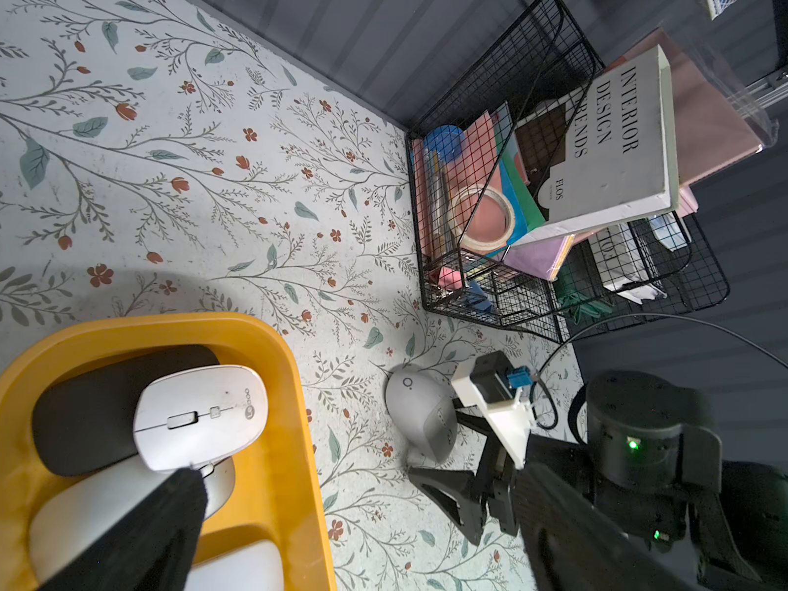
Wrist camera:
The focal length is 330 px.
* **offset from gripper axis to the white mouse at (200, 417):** Left by 0.10 metres and down by 0.07 metres.
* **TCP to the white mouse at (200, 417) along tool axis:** 0.09 metres.
